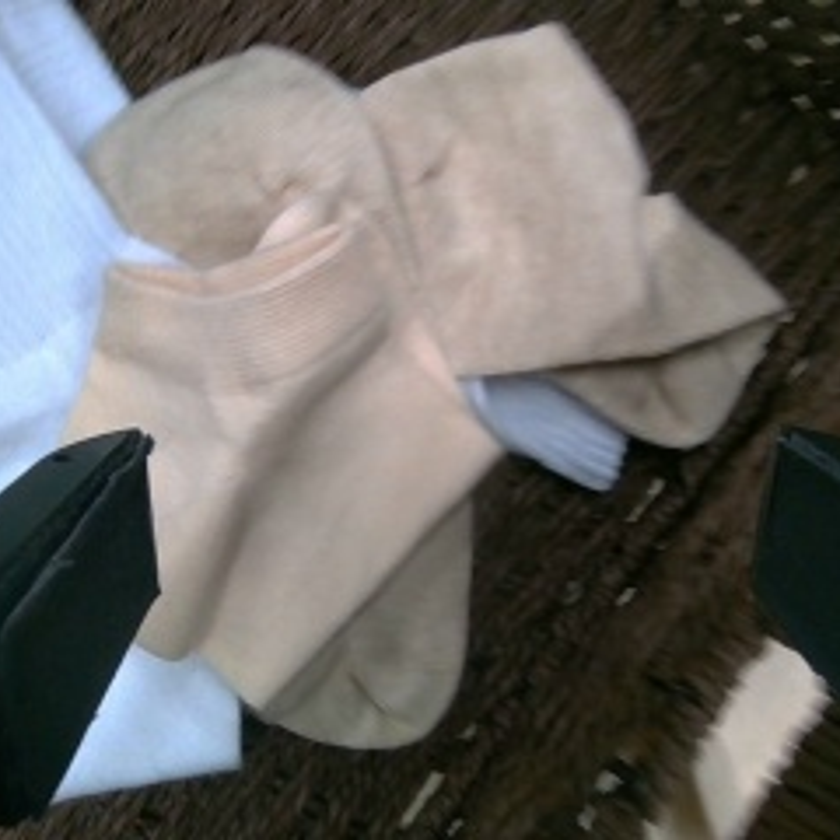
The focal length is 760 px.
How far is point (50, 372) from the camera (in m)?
0.170
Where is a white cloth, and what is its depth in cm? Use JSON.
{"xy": [1, 243], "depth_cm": 16.4}
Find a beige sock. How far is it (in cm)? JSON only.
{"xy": [264, 355], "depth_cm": 14.5}
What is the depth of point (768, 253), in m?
0.218
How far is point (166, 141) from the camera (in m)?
0.169
